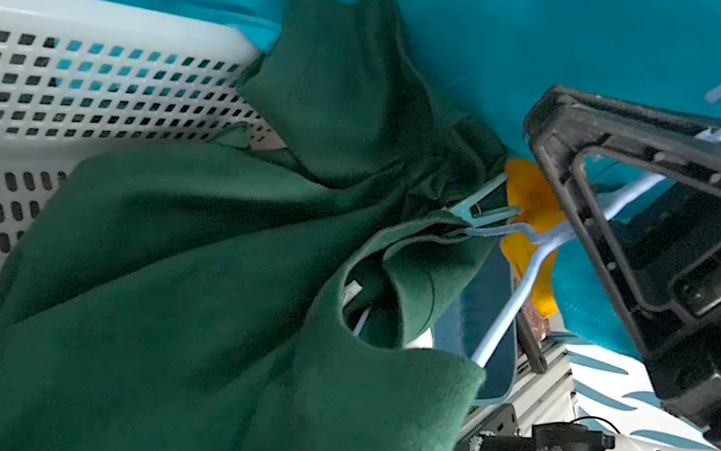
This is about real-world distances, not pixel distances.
**how far between the spot at pixel (653, 237) and the spot at pixel (32, 330)
Tell me briefly.**
Somewhere around 0.239 m.

**What is the distance between the camera and the spot at pixel (32, 330)? Tell me briefly.**
Depth: 0.220 m.

**Give me the range from the camera to the spot at pixel (653, 237). Answer in a sentence.**
I'd estimate 0.188 m.

